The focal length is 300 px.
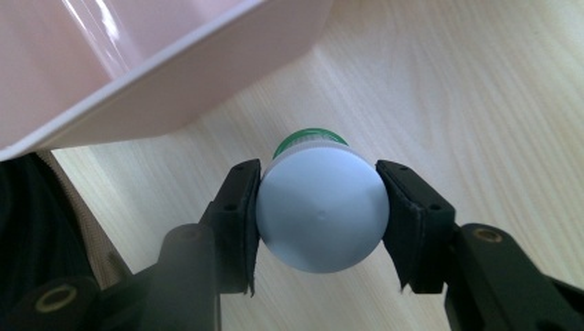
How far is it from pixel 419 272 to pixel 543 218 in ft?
0.70

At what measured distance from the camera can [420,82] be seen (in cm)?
20.7

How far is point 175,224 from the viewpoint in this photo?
8.82 inches

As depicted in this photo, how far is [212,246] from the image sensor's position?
64mm

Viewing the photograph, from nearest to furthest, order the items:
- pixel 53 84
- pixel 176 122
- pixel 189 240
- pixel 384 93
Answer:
pixel 189 240 < pixel 53 84 < pixel 176 122 < pixel 384 93

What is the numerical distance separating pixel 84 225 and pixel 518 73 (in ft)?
1.25

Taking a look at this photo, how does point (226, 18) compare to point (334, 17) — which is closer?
point (226, 18)

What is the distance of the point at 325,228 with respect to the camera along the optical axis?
8.0cm

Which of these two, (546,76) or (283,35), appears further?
(546,76)

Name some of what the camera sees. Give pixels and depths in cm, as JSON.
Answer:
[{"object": "desk", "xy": [484, 83], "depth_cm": 20.6}, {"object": "open pink box", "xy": [157, 90], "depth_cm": 10.8}, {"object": "small white bottle", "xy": [320, 210], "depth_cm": 7.9}]

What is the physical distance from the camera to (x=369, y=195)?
0.261 feet

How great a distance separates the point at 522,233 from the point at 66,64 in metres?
0.33

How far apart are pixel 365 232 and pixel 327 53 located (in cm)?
15.7

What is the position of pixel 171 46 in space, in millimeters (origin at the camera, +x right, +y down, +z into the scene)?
(-34, -34, 85)

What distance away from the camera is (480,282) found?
55mm

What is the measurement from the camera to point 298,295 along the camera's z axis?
231 mm

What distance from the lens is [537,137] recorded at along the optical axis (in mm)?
211

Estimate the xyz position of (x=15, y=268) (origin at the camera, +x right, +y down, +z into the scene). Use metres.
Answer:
(-0.250, 0.093, 0.270)
